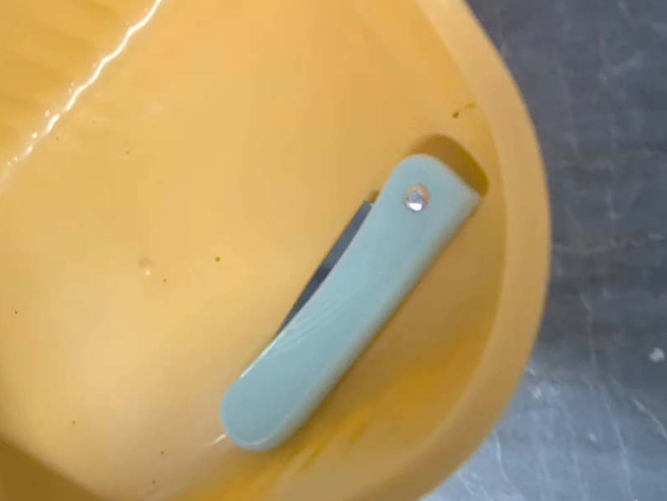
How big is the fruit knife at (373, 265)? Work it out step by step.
Real size ≈ 9.8 cm
Opposite edges: (236, 444), (450, 167)
Size in pixels = √((450 - 236)² + (444 - 167)²) = 350 px
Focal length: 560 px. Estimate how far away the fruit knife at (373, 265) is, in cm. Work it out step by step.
Depth = focal length × real size / size in pixels = 560 × 9.8 / 350 = 15.7 cm
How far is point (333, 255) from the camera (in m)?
0.16
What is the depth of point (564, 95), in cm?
14.5
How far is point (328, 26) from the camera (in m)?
0.17
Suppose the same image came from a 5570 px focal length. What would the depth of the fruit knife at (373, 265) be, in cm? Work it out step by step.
Depth = focal length × real size / size in pixels = 5570 × 9.8 / 350 = 156.0 cm
